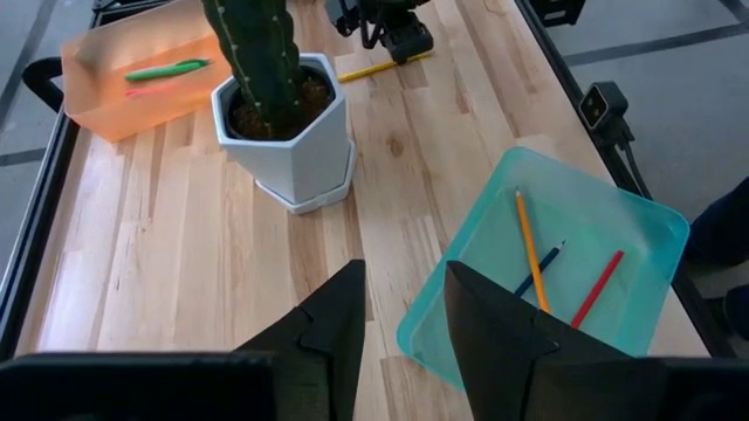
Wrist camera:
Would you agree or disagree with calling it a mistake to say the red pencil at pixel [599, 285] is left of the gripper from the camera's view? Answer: agree
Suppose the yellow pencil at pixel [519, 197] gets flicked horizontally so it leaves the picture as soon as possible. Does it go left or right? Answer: right
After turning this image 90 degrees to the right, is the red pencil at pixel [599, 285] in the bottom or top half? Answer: bottom
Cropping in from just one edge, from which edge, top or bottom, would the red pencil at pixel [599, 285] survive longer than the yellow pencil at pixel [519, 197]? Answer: top
